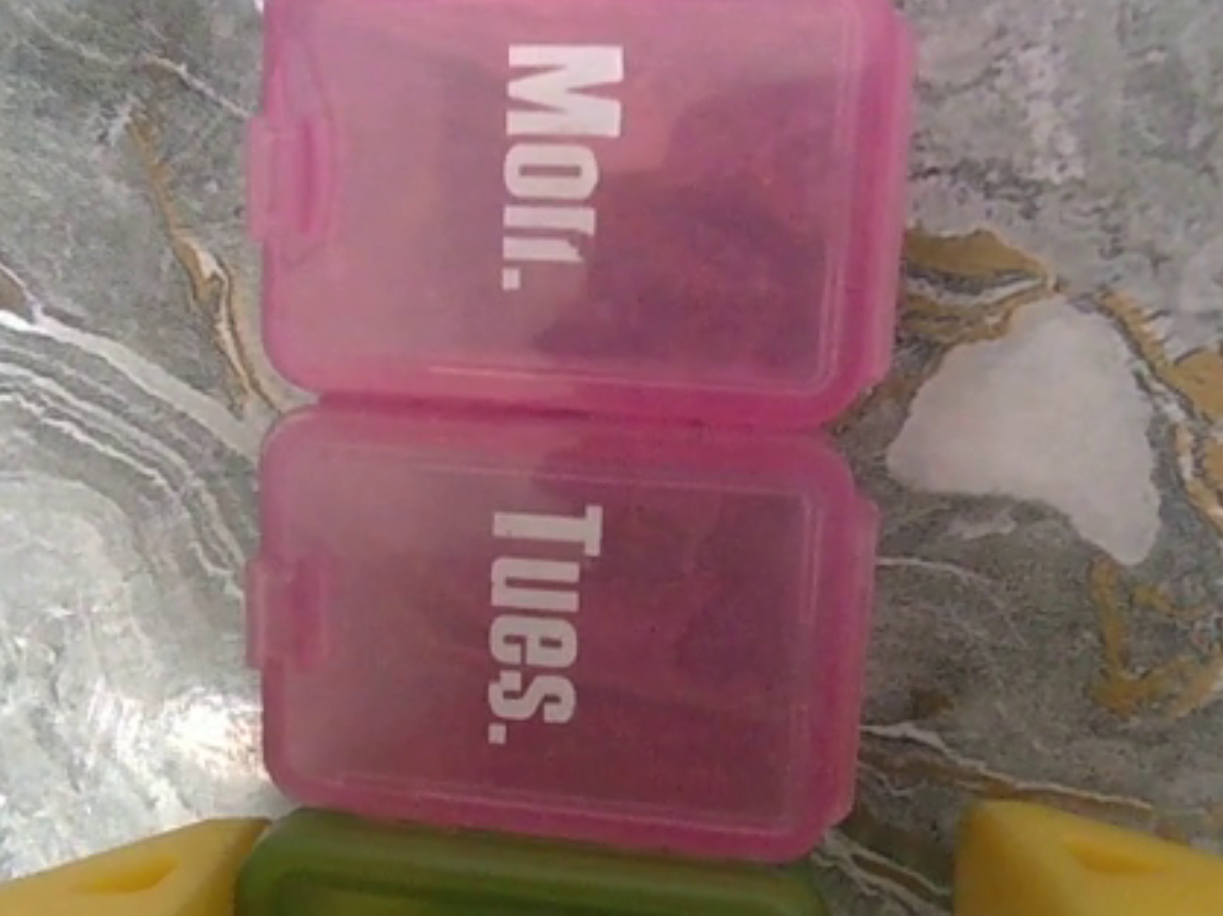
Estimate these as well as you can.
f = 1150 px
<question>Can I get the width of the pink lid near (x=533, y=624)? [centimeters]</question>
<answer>Around 2.8 centimeters, I'd say.</answer>
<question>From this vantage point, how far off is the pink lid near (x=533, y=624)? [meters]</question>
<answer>Approximately 0.073 meters.</answer>
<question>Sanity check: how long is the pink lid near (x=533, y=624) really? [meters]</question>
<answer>About 0.040 meters, I think.</answer>
